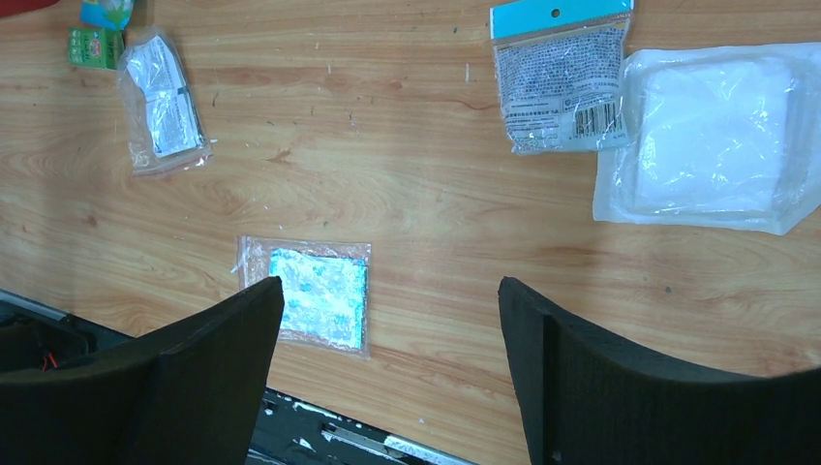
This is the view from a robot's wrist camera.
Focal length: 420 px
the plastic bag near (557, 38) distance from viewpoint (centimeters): 24
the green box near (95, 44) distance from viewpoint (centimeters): 38
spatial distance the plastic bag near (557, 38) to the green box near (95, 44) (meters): 0.40
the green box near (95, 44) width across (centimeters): 3
